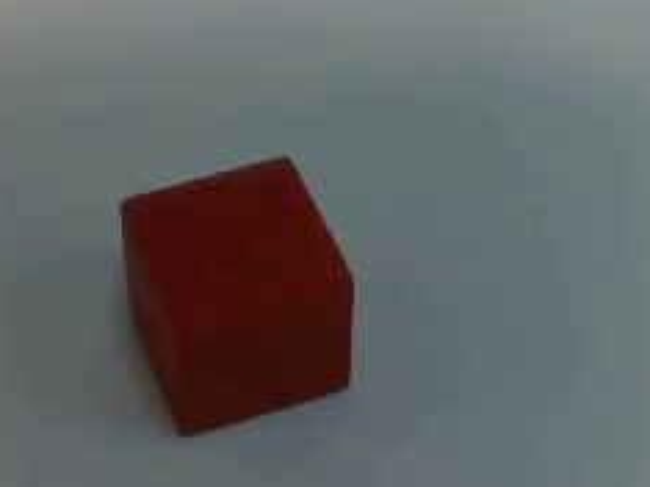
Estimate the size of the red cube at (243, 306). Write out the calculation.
Real size ≈ 6.7 cm
Edges: (204, 179), (276, 411)
Apparent size = √((276 − 204)² + (411 − 179)²) = 243 px
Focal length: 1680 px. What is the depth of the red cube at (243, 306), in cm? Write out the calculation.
Depth = focal length × real size / apparent size = 1680 × 6.7 / 243 = 46.3 cm
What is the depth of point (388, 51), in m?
0.568
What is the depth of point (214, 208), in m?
0.451
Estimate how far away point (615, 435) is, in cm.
46.3
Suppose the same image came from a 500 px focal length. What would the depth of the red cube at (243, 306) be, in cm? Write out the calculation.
Depth = focal length × real size / apparent size = 500 × 6.7 / 243 = 13.8 cm
